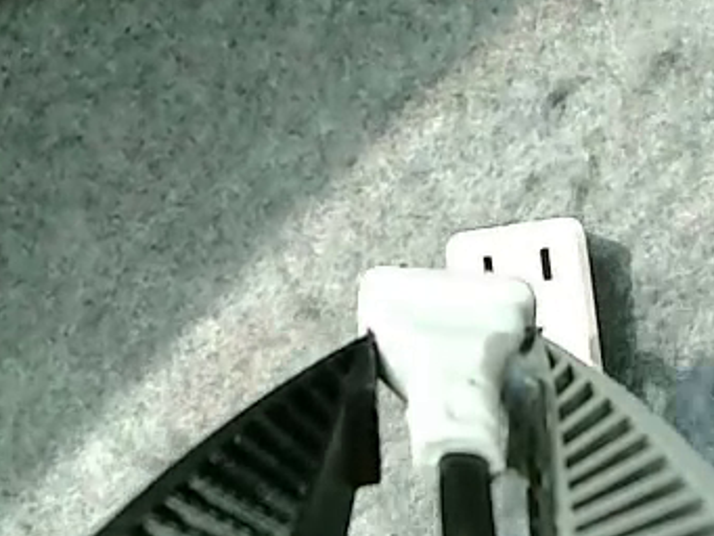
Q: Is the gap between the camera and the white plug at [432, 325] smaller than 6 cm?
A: Nope
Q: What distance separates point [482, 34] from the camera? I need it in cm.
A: 22.5 cm
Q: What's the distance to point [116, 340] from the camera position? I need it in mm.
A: 236 mm
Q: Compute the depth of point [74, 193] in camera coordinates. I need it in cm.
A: 24.4 cm
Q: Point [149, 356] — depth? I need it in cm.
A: 23.4 cm
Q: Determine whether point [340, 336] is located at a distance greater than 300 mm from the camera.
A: Nope
